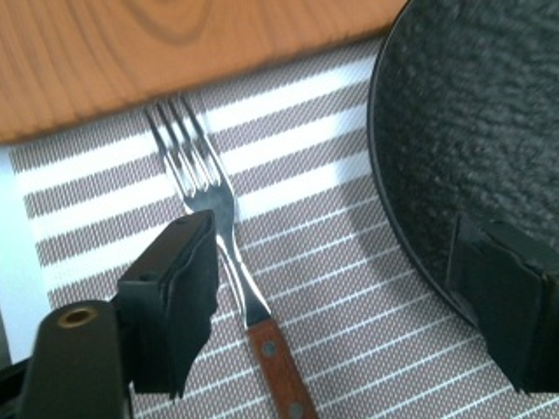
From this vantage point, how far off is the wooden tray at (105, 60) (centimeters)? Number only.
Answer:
18.6
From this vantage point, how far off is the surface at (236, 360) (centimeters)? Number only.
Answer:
16.6
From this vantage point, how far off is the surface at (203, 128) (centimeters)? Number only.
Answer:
18.4
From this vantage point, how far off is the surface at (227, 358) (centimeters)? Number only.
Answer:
16.6
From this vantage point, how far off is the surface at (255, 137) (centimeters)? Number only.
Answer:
18.4
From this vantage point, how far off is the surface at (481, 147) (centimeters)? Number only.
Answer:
17.4
